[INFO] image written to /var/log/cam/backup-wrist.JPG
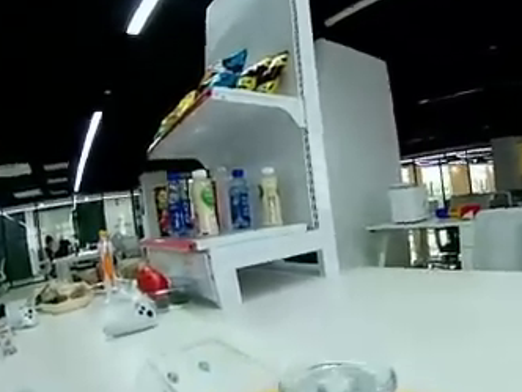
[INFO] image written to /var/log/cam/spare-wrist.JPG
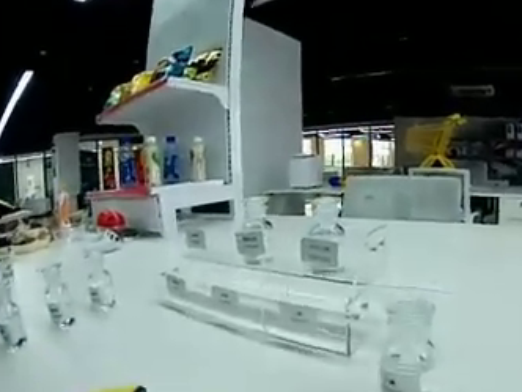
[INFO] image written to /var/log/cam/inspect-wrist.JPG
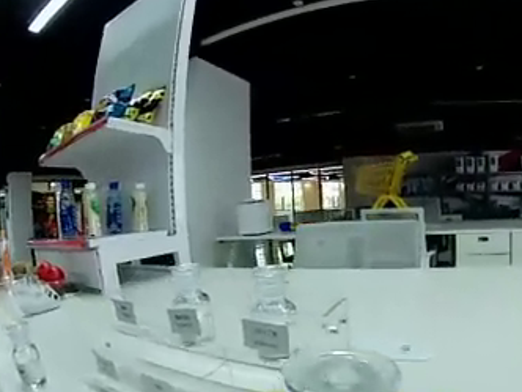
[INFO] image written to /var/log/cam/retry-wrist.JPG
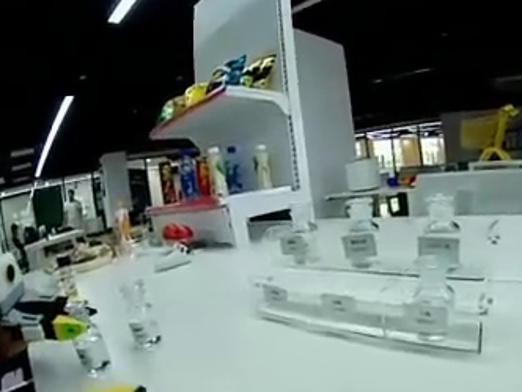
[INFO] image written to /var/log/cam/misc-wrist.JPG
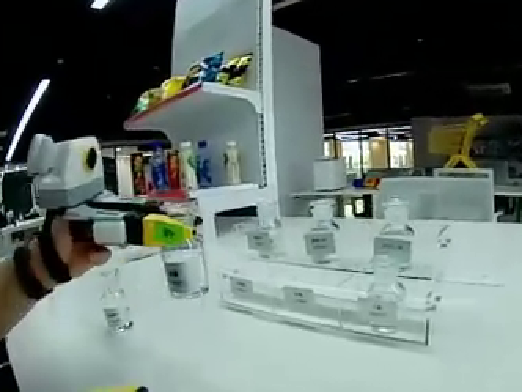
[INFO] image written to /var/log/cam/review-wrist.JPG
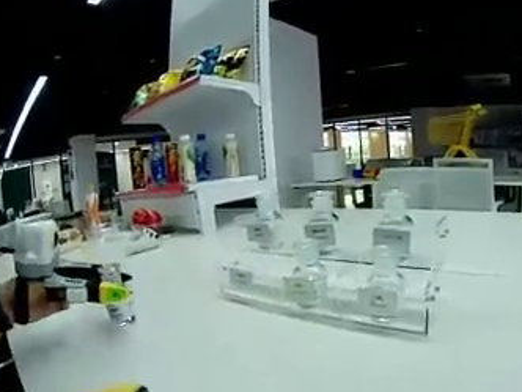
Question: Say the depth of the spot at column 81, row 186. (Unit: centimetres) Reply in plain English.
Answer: About 688 cm.

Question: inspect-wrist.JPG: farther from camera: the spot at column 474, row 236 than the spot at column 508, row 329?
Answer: yes

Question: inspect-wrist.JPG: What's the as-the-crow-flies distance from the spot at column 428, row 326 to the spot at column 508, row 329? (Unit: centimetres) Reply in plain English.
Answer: Approximately 14 cm.

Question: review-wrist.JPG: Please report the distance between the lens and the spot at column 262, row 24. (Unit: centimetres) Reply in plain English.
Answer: The camera is 131 cm from the spot at column 262, row 24.

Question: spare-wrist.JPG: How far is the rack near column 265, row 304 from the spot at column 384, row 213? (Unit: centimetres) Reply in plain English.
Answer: Just about 93 cm.

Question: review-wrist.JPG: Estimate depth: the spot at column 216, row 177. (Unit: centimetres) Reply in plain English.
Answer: I'd say 147 cm.

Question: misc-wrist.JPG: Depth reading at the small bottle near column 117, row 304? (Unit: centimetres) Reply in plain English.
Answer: 45 cm or so.

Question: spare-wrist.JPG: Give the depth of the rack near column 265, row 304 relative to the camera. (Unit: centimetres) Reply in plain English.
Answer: Around 38 cm.

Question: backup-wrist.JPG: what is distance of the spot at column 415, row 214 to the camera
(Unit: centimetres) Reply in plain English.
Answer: It's about 236 cm away.

